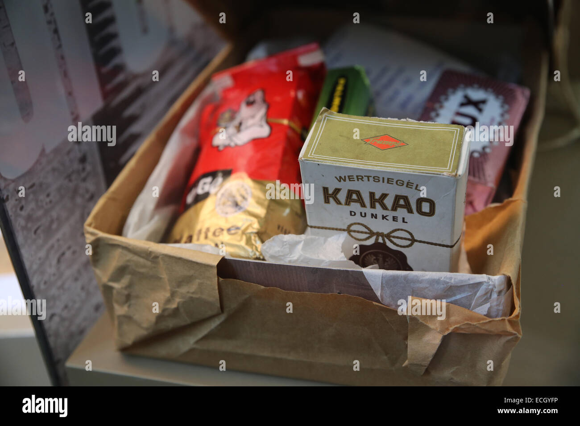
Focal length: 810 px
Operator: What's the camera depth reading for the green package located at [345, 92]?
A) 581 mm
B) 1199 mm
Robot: A) 581 mm
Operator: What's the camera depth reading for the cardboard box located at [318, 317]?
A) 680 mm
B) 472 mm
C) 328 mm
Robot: B) 472 mm
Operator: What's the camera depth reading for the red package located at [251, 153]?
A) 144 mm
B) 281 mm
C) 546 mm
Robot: C) 546 mm
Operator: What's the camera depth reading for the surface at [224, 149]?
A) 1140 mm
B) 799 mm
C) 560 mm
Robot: C) 560 mm
